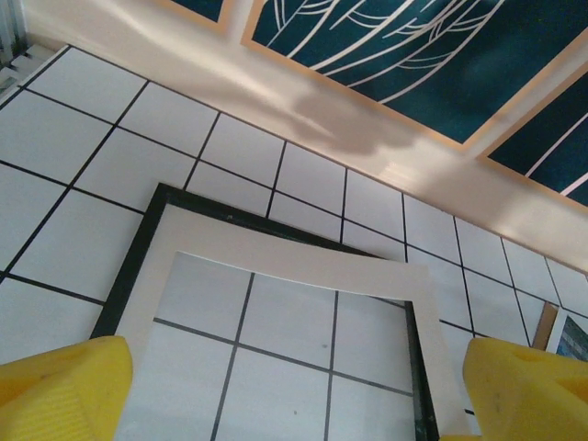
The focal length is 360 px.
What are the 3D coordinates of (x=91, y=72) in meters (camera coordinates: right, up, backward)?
(-0.247, 0.185, -0.443)

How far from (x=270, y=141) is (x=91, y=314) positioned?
1.028ft

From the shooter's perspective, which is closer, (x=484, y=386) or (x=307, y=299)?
(x=484, y=386)

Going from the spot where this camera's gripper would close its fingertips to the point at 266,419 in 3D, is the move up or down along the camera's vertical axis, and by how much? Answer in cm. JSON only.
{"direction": "down", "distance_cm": 13.5}

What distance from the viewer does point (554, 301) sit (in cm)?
57.0

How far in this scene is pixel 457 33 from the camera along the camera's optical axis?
1.263ft

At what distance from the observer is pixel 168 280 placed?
1.122 ft

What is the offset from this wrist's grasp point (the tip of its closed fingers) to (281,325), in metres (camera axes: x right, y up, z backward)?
(-0.012, -0.069, -0.269)

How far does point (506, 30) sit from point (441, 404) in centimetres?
40.2

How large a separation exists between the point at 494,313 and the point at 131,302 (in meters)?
0.46

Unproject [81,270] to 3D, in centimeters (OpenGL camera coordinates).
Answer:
(-18.4, -4.2, -31.5)

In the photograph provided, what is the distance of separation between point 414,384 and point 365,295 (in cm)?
10.7

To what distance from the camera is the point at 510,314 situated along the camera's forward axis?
20.13 inches

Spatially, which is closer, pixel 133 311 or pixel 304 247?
pixel 133 311

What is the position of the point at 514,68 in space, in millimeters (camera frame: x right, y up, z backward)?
(249, 173, -404)

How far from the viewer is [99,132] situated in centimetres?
40.0

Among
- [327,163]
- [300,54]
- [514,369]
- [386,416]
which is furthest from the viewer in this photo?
[327,163]

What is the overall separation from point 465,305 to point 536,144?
23.2cm

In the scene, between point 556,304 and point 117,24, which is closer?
point 117,24

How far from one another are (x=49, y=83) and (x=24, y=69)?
0.142 ft

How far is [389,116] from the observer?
47.2cm

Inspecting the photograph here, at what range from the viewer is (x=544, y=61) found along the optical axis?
0.39 metres

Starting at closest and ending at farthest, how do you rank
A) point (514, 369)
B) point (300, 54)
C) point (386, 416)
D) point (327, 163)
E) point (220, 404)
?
1. point (514, 369)
2. point (220, 404)
3. point (386, 416)
4. point (300, 54)
5. point (327, 163)

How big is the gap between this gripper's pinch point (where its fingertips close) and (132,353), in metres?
0.25

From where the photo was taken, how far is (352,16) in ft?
1.27

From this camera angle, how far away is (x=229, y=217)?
15.89 inches

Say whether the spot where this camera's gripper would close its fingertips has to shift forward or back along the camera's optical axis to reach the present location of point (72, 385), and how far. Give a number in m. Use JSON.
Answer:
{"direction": "back", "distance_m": 0.023}
